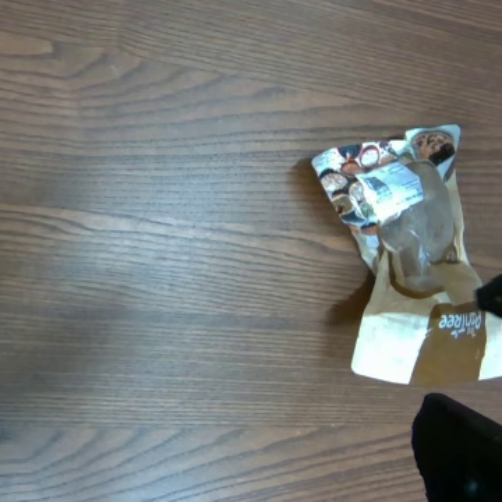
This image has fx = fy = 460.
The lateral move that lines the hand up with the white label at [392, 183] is 16.6 cm right.
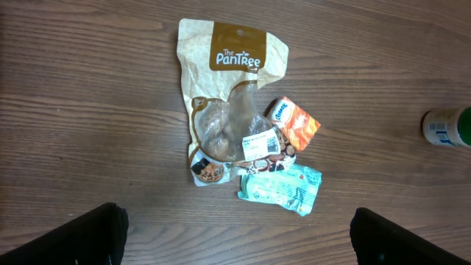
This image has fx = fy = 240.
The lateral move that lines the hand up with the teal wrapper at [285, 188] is 7.1 cm right.
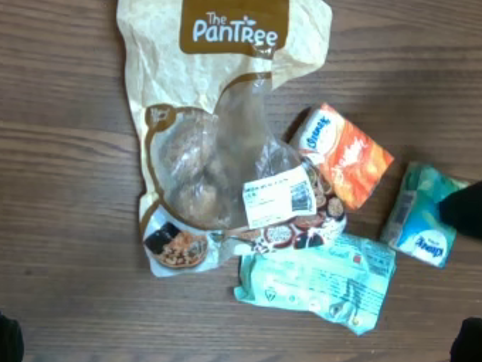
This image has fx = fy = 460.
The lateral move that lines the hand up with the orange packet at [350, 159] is 9.1 cm right.
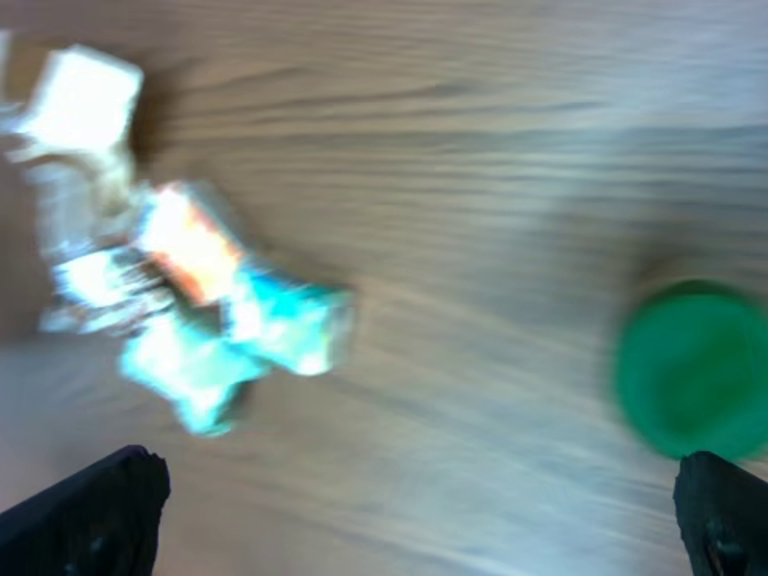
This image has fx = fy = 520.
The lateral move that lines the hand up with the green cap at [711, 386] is 9.9 cm right.
